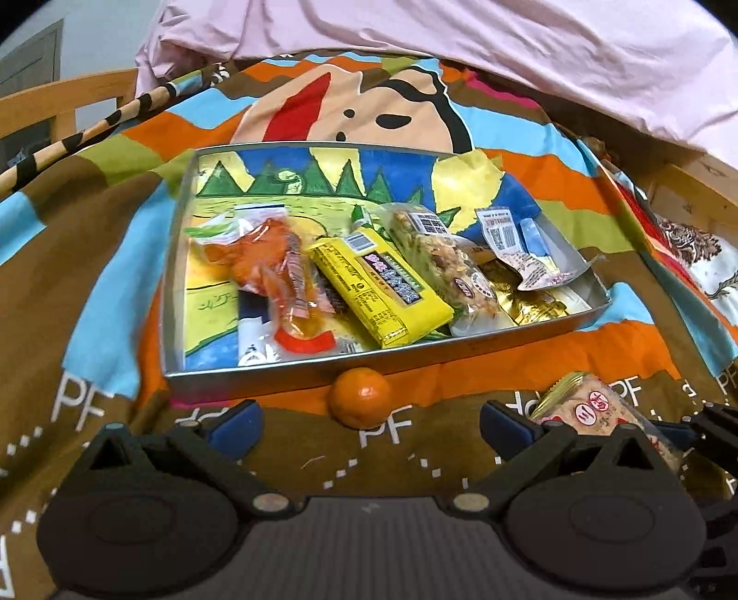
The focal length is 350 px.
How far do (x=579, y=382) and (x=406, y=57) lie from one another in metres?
0.561

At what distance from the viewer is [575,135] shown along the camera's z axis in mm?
467

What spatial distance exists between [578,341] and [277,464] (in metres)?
0.243

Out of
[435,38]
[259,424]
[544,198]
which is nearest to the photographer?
[259,424]

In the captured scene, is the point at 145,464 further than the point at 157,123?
No

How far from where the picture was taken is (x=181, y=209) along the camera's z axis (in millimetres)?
226

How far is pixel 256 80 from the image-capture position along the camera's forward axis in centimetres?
38.9

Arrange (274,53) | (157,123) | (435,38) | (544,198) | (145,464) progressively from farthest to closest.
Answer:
(274,53), (435,38), (544,198), (157,123), (145,464)

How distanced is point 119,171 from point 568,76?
0.690 m

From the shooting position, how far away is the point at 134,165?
23.1 cm

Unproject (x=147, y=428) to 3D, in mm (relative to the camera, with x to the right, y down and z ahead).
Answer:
(-109, 52, 134)

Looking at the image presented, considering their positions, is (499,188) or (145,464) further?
(499,188)

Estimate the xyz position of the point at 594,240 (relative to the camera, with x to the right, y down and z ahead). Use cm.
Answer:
(28.6, -10.3, 36.4)

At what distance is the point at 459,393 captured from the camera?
0.198 meters

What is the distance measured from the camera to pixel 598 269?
33.1cm

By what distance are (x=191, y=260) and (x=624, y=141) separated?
909 mm

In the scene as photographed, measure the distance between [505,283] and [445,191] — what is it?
156 mm

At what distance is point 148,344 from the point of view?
164 millimetres

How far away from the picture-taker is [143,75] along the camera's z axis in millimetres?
419

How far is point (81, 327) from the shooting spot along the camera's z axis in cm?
12.7

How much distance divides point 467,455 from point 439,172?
0.326m

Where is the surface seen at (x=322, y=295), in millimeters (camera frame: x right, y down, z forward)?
(-32, -16, 221)

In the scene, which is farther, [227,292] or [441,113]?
[441,113]
